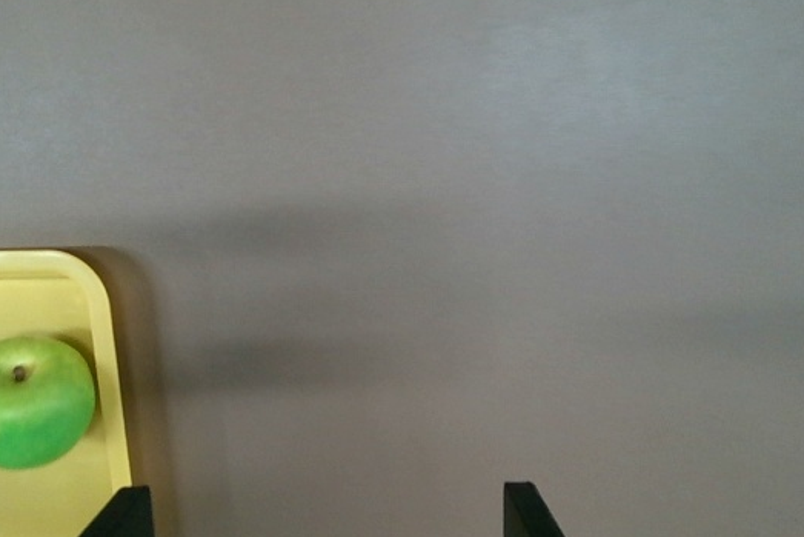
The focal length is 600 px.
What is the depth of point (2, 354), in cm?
35.9
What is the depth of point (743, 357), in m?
0.38
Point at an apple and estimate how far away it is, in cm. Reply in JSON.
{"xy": [23, 391], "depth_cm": 35.1}
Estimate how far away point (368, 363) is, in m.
0.40
